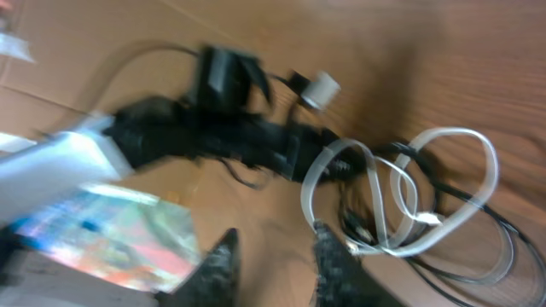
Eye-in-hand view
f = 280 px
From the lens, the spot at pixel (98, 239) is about 1002 millimetres away.
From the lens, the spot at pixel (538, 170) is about 218 millimetres away.
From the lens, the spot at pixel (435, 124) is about 302 millimetres away.
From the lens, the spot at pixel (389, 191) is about 324 millimetres away.
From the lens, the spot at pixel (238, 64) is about 277 millimetres away.
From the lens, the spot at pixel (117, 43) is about 773 millimetres away.
